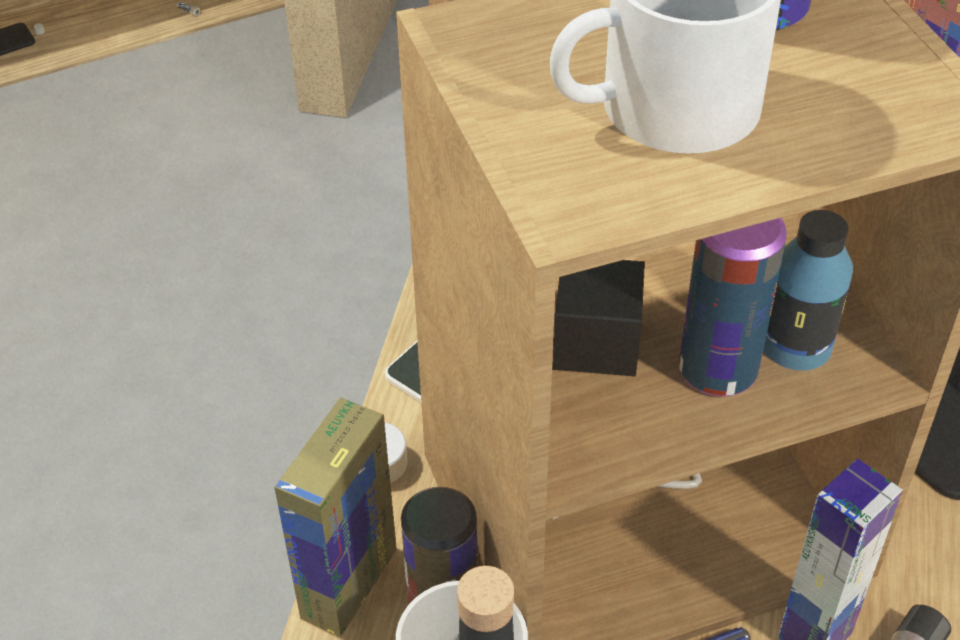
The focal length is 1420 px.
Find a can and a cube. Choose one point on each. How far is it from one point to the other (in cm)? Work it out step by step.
Can: at (438, 538), depth ≈ 97.4 cm
Cube: at (600, 319), depth ≈ 91.1 cm
Offset in the image plane ≈ 18.4 cm
Depth offset = 97.4 - 91.1 = 6.3 cm
Straight-line distance = √(offset in the image plane² + depth offset²) = √(18.4² + 6.3²) = 19.4 cm
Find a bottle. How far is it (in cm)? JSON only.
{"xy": [810, 293], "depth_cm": 89.8}
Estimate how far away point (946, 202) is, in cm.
86.0
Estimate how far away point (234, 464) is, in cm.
201.6
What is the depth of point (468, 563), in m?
1.002
